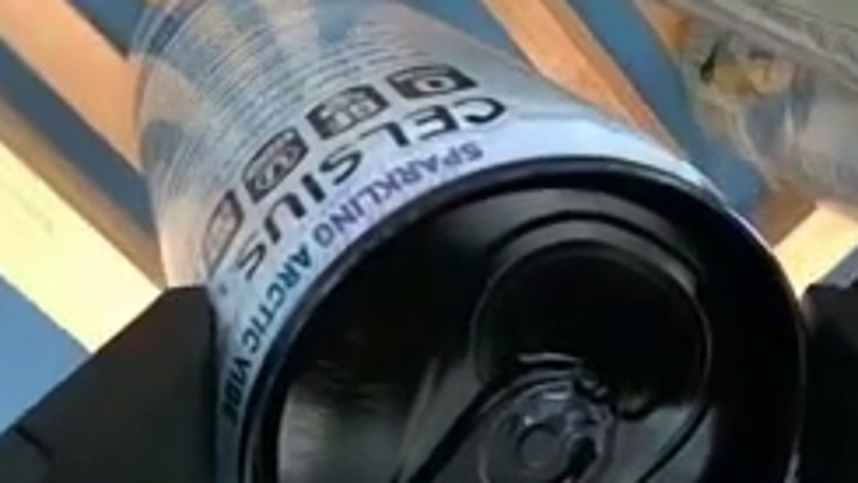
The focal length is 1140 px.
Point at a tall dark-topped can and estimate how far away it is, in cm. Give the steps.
Pixel: (509, 407)
Edge pixels: (225, 360), (752, 230)
Size in pixels = √((752 - 225)² + (360 - 230)²) = 543 px
Actual size ≈ 4.5 cm
Depth = focal length × actual size / size in pixels = 1140 × 4.5 / 543 = 9.4 cm
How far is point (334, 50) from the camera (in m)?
0.126
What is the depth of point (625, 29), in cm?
25.7
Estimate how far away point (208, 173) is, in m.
0.120
